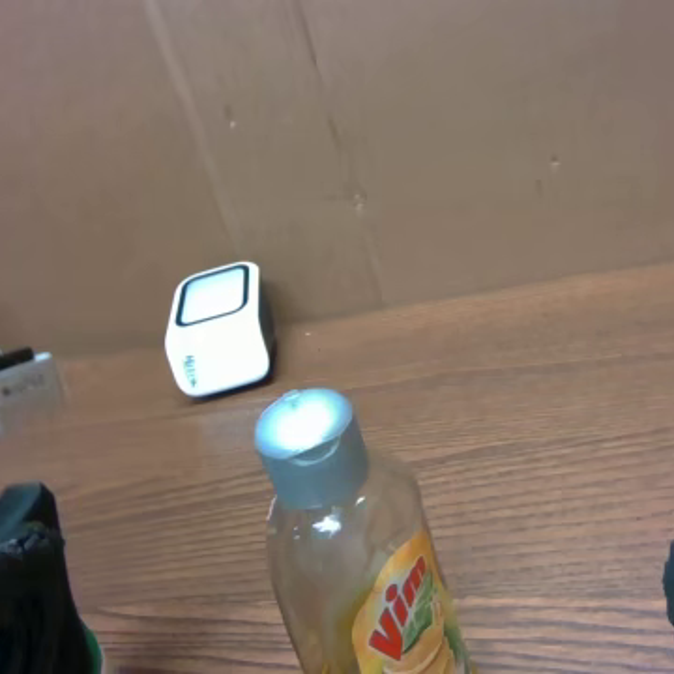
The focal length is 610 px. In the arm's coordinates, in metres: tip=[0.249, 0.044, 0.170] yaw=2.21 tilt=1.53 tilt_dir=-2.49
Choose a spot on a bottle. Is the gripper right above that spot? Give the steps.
Bottle: at (354, 568)
Spot straight below the gripper: below the image
Error right in the image: about -0.026 m
Error up in the image: about 0.064 m
Image right, in the arm's axes = (cos(yaw), sin(yaw)) = (cos(2.21), sin(2.21)) = (-0.597, 0.803)
Image up, in the arm's axes = (-sin(yaw), cos(yaw)) = (-0.803, -0.597)
Move = error right * image right + error up * image up = -0.026 * (-0.597, 0.803) + 0.064 * (-0.803, -0.597) = (-0.036, -0.059) m
New position = tip + move = (0.249, 0.044) + (-0.036, -0.059) = (0.213, -0.015) m
Length of the move = sqrt((-0.036)^2 + (-0.059)^2) = 0.069 m
Lined up (within 0.02 m)? 0.069 >= 0.02, so no
